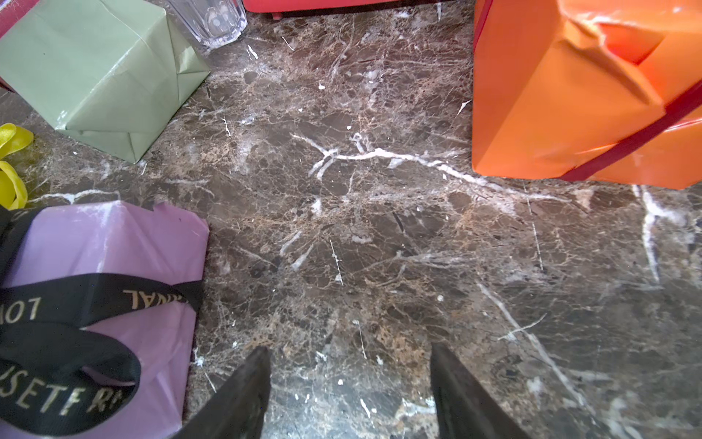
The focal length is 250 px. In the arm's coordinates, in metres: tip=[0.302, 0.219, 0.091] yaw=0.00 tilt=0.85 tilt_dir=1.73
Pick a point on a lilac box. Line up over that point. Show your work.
Lilac box: pixel (115, 236)
Spot straight below the gripper: (371, 341)
Offset right in the image ~ -0.134 m
Offset up in the image ~ 0.052 m
Image right, in the arm's axes = (cos(yaw), sin(yaw)) = (cos(0.00), sin(0.00)) = (1.000, 0.000)
Image up, in the arm's axes = (-sin(yaw), cos(yaw)) = (0.000, 1.000)
Move = offset right * image right + offset up * image up = -0.134 * (1.000, 0.000) + 0.052 * (0.000, 1.000) = (-0.134, 0.052) m
New position = tip + move = (0.302, 0.219) + (-0.134, 0.052) = (0.168, 0.271) m
Distance to move = sqrt((-0.134)**2 + 0.052**2) = 0.144 m
Lined up to begin with (within 0.02 m)? 0.144 >= 0.02, so no
